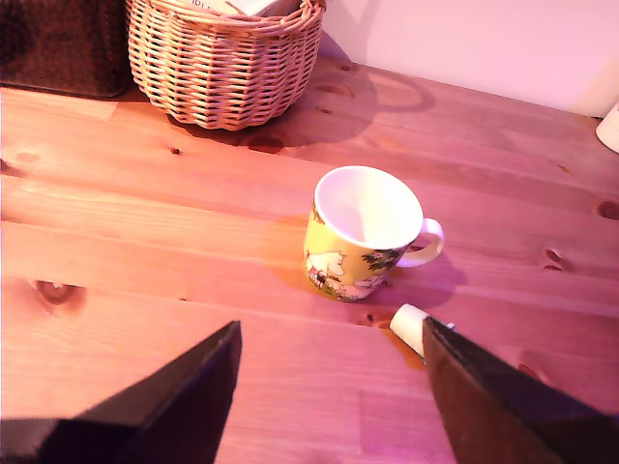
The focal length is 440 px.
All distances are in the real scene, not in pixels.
Based on this photo, what's the distance between point (x=421, y=304) and point (x=445, y=260)? Tell me briefly.
=> I'd say 2.4 inches.
Measure how far point (x=612, y=297) and point (x=508, y=446) are from each other. Tell me briefly.
=> roughly 16.8 inches
Which has the larger distance to the camera, point (x=112, y=237) or point (x=508, y=446)? Tell me briefly.
=> Looks like point (x=112, y=237).
So how far away from us is point (x=445, y=260) in this picture? Tell me briefly.
=> Approximately 16.2 inches.
Distance of point (x=112, y=237) relative to point (x=295, y=202)? Tell me briefly.
=> Roughly 6.4 inches in a straight line.
Checking: how far is point (x=295, y=202) from my camera right now? Tell me briefly.
=> Its depth is about 16.5 inches.
